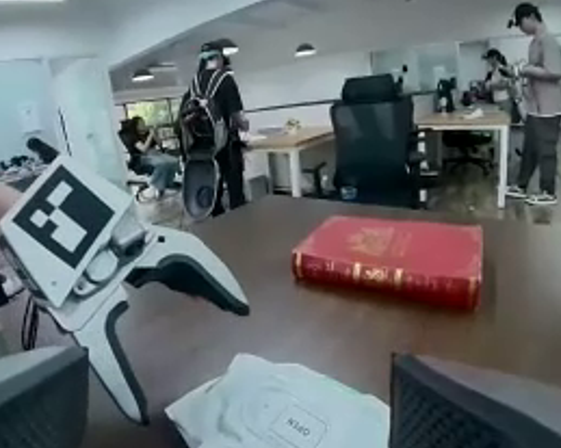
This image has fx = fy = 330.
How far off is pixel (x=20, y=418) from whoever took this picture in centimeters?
Maybe 5.0cm.
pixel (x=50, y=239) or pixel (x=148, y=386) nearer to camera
pixel (x=50, y=239)
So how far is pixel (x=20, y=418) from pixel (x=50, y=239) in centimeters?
16.2cm or so.
